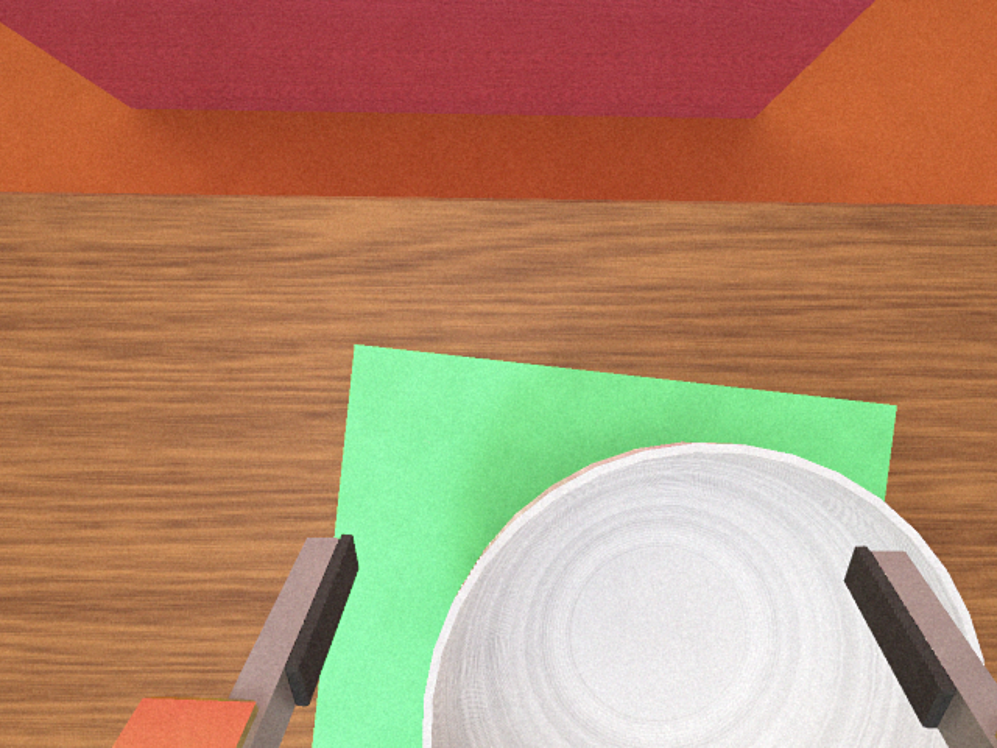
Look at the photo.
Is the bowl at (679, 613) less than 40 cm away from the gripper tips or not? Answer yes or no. Yes
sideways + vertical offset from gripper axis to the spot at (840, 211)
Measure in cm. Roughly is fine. Right: 13 cm; up: 2 cm
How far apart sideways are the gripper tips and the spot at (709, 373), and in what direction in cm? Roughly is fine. Right: 7 cm
